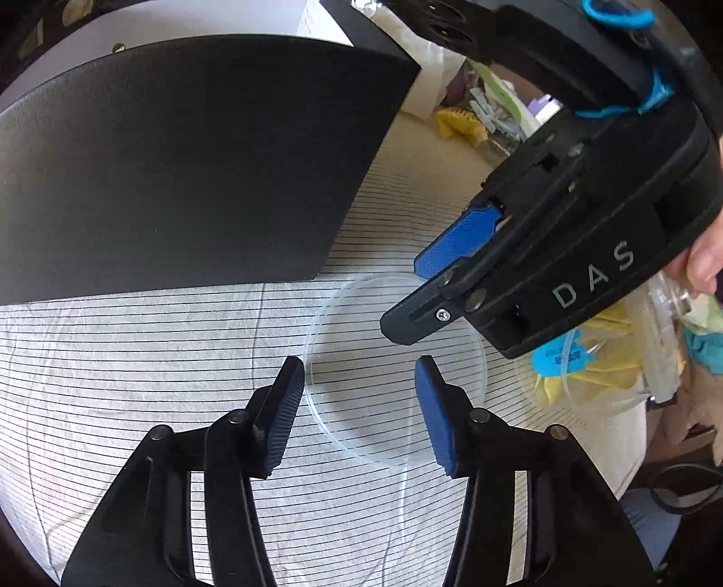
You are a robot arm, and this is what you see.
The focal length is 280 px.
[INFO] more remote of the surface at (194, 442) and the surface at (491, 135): the surface at (491, 135)
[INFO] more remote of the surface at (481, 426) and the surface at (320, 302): the surface at (320, 302)
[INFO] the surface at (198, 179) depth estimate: 7.1 centimetres
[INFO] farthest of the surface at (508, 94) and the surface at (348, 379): the surface at (508, 94)
